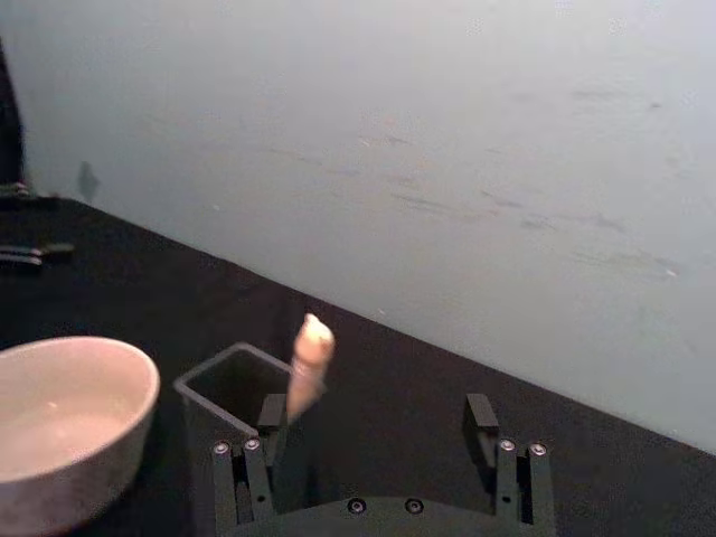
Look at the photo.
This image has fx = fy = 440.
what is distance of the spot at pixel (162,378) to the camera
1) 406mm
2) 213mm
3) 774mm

1

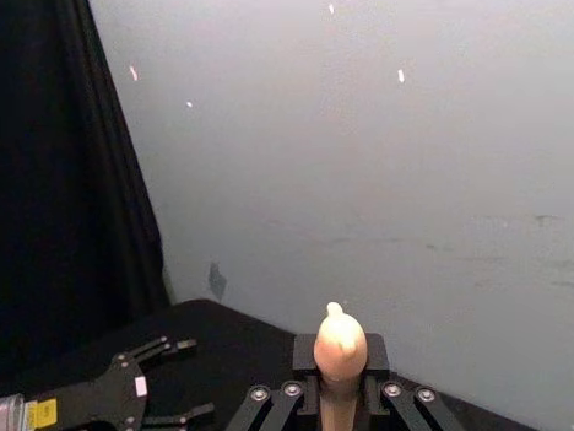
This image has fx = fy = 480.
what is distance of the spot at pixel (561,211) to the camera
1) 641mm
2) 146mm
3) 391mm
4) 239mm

3

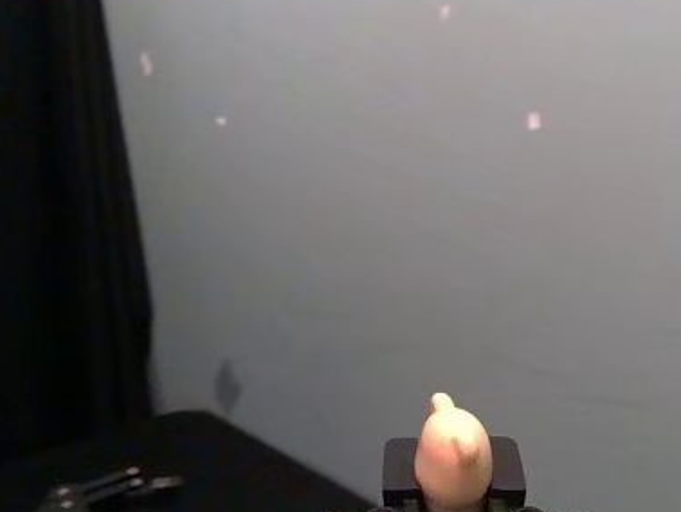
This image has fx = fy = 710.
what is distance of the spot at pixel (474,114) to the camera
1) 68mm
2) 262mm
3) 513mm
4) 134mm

3

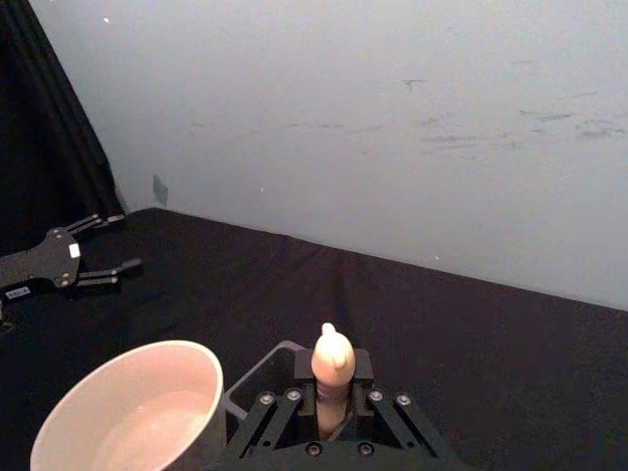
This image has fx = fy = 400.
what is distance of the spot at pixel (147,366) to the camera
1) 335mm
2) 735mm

1

